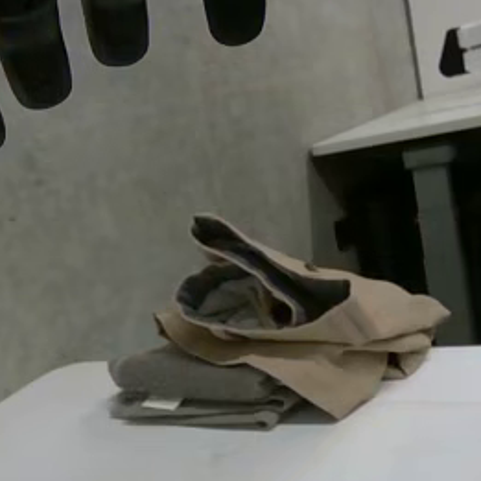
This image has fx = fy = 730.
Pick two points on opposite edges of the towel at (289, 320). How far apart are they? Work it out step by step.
Physical size ≈ 23.2 cm
Edge pixels: (186, 280), (414, 370)
Apparent size = √((414 − 186)² + (370 − 280)²) = 245 px
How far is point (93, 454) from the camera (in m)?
0.680
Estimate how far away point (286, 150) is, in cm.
165.4
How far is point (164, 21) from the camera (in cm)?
125.7
